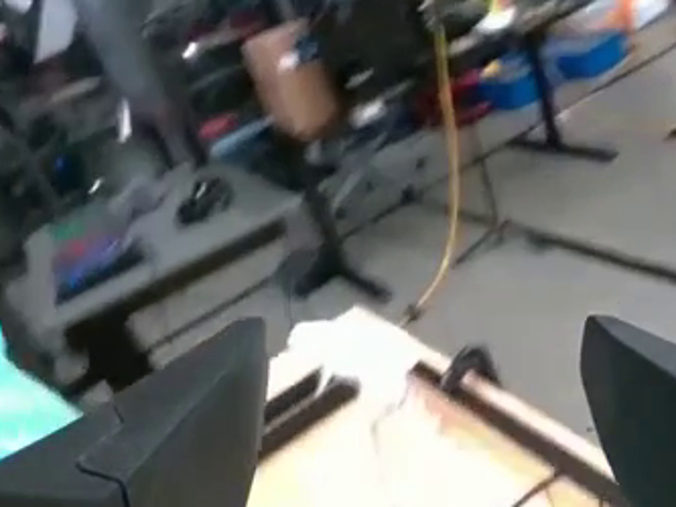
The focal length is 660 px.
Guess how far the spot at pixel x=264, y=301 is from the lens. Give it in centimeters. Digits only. 321.6
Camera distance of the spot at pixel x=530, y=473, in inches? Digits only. 25.2
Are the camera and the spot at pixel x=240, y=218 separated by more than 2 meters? No
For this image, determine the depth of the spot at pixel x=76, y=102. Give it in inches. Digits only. 142.7
